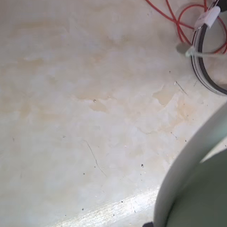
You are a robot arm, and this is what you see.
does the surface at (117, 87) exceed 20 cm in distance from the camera yes
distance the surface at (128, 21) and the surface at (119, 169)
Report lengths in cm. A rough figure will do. 23 cm
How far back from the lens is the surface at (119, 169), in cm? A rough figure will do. 39 cm
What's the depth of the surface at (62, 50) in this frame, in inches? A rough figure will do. 15 in
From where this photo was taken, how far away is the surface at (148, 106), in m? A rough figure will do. 0.40 m
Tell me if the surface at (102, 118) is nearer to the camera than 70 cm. yes
